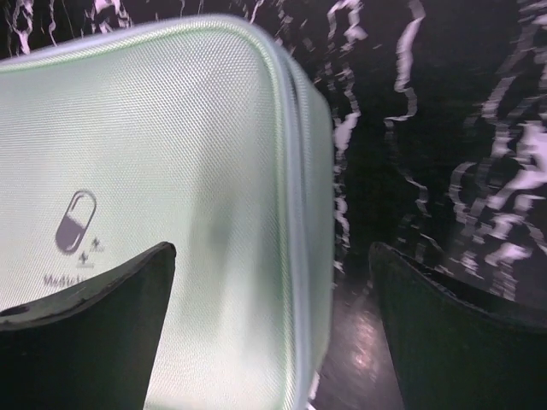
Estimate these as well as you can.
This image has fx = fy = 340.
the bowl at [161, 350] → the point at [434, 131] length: Not in this picture
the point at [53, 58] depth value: 193 millimetres
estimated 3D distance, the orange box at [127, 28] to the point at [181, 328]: Not found
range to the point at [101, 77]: 184 millimetres
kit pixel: [172, 171]
